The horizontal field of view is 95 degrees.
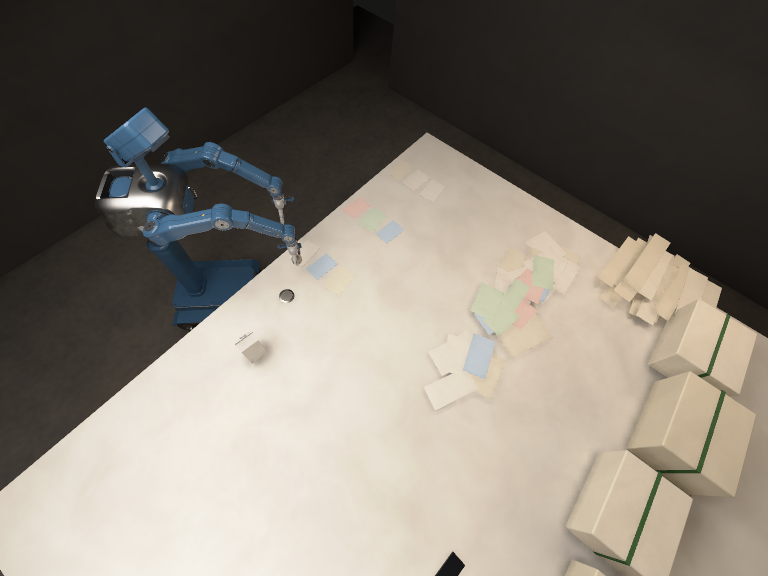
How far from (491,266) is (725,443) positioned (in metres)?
1.422

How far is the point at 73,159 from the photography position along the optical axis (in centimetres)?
272.6

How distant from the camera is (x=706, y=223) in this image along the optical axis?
10.130 feet

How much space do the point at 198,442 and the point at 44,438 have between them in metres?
1.469

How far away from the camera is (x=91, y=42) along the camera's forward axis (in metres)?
2.397

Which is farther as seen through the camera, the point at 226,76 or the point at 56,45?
the point at 226,76

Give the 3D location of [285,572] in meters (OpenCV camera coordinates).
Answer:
(-0.423, 1.223, 1.530)

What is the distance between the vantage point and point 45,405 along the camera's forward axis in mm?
2423

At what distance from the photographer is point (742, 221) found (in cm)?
290.8

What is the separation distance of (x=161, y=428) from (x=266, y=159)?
273.4cm

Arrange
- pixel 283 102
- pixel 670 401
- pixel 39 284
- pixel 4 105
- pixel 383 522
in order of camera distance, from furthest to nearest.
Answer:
pixel 283 102 > pixel 39 284 > pixel 4 105 > pixel 670 401 > pixel 383 522

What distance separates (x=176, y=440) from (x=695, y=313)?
2.869 meters

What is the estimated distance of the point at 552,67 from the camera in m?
3.036

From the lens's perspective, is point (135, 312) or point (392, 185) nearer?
point (392, 185)

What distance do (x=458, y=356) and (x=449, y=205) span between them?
3.658 feet

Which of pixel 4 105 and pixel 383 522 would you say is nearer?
pixel 383 522

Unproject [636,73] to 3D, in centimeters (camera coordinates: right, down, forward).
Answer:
(191.6, -162.8, 270.2)

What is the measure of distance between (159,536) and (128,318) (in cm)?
176.7

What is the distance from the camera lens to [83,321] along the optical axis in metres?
2.708

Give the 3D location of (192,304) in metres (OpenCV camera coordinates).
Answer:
(-1.372, 0.118, 2.551)

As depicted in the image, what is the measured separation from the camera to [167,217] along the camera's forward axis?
1653 millimetres

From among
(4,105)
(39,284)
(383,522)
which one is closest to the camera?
(383,522)

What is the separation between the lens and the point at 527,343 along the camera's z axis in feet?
6.882
